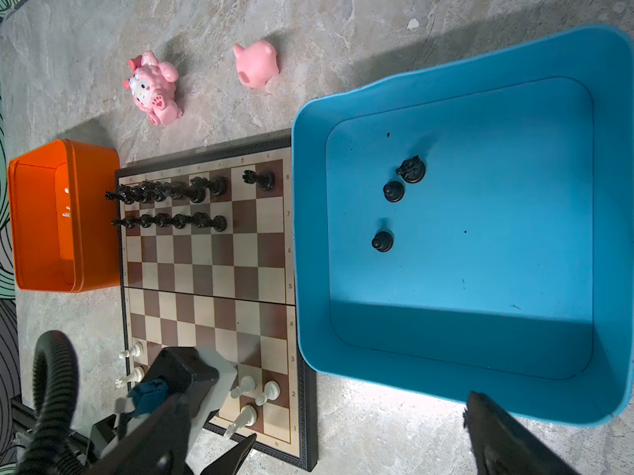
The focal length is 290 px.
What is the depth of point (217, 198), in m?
0.304
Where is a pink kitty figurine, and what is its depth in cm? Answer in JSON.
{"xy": [150, 83], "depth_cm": 31.4}
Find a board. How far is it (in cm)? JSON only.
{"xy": [206, 282], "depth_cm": 31.7}
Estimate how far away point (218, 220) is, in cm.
29.6
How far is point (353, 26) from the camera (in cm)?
24.8
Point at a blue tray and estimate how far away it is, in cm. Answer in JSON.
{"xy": [495, 304], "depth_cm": 20.6}
